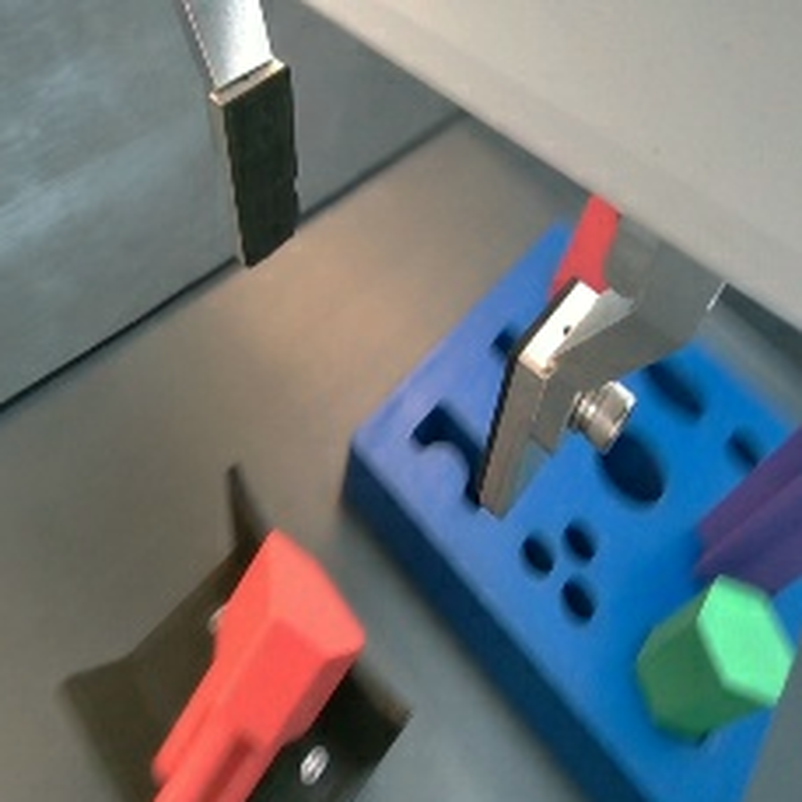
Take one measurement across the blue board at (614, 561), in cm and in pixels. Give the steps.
Physical size ≈ 24.1 cm
Edges: (483, 668), (786, 424)
Size in pixels = √((786 − 483)² + (668 − 424)²) = 389 px
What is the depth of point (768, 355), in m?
0.46
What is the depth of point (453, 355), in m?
0.35
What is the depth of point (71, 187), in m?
0.35
